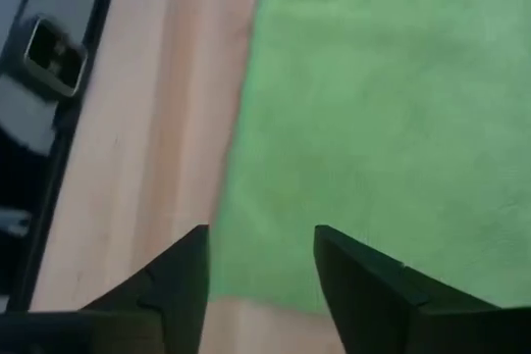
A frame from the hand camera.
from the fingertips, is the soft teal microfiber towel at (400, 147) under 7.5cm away nope
